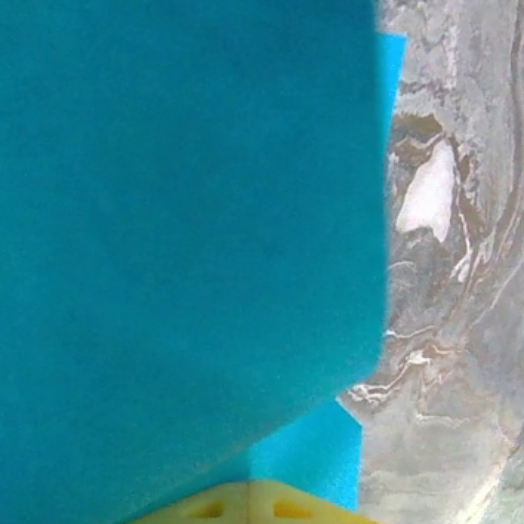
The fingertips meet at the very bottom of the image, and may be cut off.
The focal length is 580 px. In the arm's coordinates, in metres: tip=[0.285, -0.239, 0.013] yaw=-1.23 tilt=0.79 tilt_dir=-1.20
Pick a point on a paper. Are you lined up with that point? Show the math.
Paper: at (93, 206)
Where the gripper would land if lowered vertically: (235, 509)
Offset right in the image ≈ -0.020 m
Offset up in the image ≈ 0.055 m
Image right, in the arm's axes = (cos(yaw), sin(yaw)) = (cos(-1.23), sin(-1.23)) = (0.334, -0.942)
Image up, in the arm's axes = (-sin(yaw), cos(yaw)) = (0.942, 0.334)
Move = offset right · image right + offset up · image up = -0.020 · (0.334, -0.942) + 0.055 · (0.942, 0.334) = (0.045, 0.037) m
Goal = tip + move = (0.285, -0.239) + (0.045, 0.037) = (0.330, -0.202) m
Distance to move = √(0.045² + 0.037²) = 0.058 m
Lined up (within 0.02 m)? 0.058 ≥ 0.02, so no
